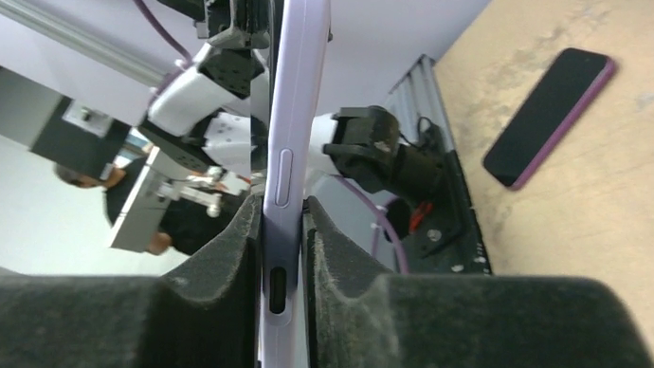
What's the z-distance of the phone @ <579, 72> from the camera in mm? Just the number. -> 384
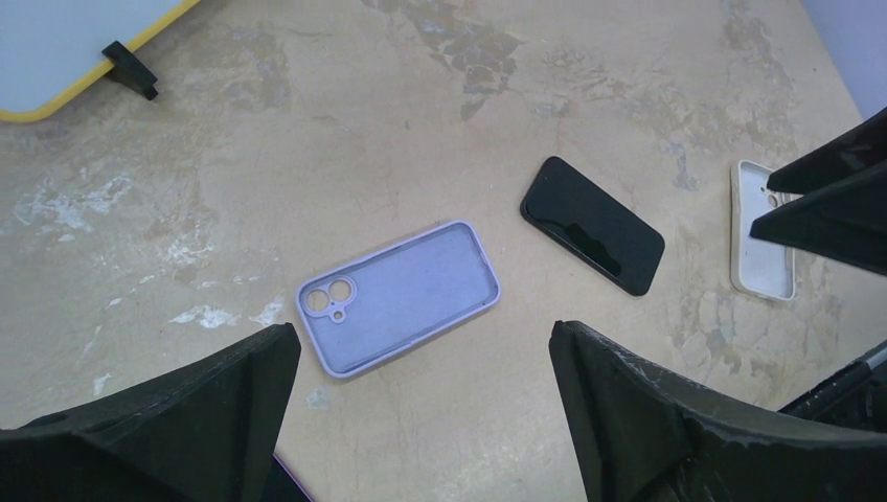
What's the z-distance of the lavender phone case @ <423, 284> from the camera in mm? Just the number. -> 357
